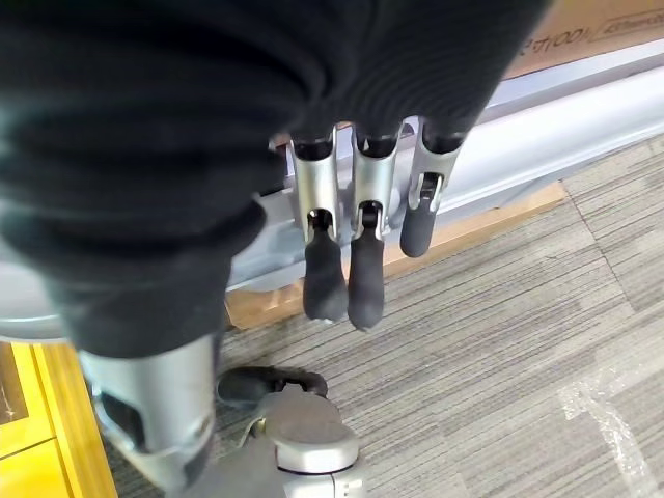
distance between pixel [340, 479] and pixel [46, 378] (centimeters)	36.0
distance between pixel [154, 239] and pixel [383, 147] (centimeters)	7.7
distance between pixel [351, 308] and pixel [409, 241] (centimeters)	4.3
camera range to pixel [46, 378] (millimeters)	391
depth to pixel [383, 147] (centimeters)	10.8
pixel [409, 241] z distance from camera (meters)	0.147
